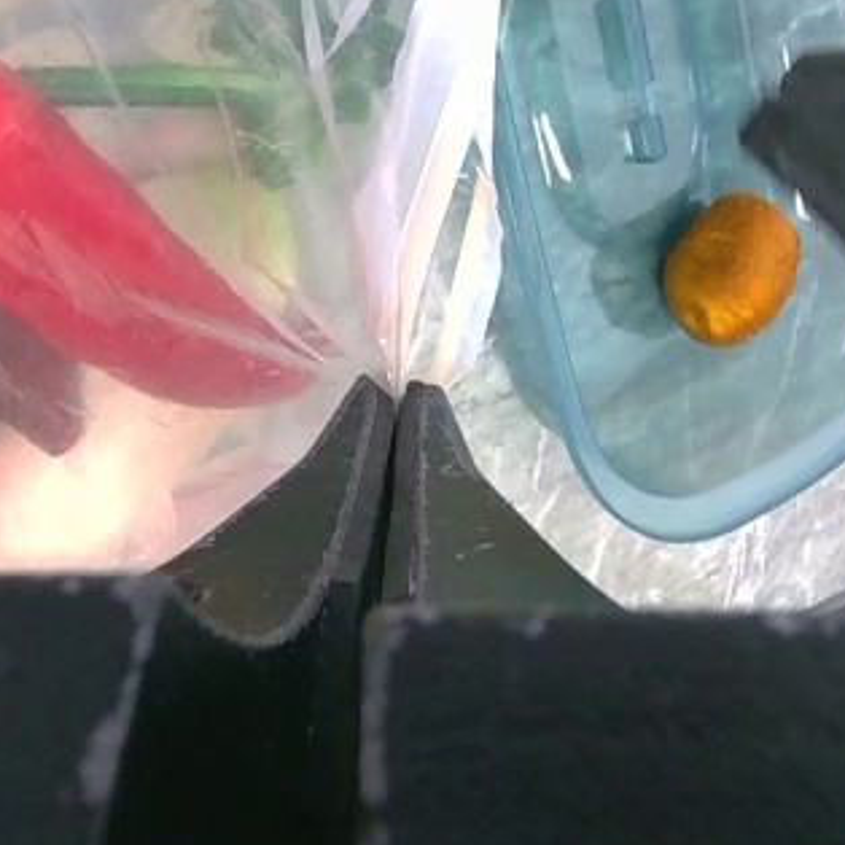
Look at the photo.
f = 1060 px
From the point of view of a person staring straight into this camera, is the small orange fruit seen at 733,270 toward their right or left?
(a) right
(b) left
-> b
If the whitish zipper seen at 448,33 got shoved away from the small orange fruit seen at 733,270, would it move to the right from the camera's view?
(a) no
(b) yes
-> a
Suppose a depth sensor read the whitish zipper seen at 448,33 as exactly as far away as the red chili seen at 36,216, and the reading for the red chili seen at 36,216 was accurate. Was the reading for the whitish zipper seen at 448,33 too low or too high?
(a) too low
(b) too high
-> b
A horizontal scan of the image sees the red chili seen at 36,216 before the whitish zipper seen at 448,33. At which edge, left or right, does the scan finish?
(a) right
(b) left
-> a
